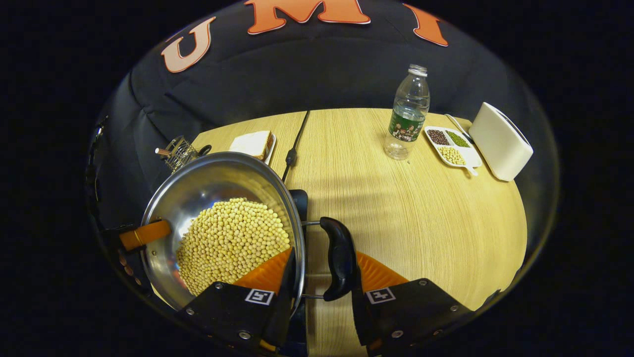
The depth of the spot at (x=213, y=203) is 22 cm.
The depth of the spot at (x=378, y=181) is 28 cm.
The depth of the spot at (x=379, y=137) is 36 cm.
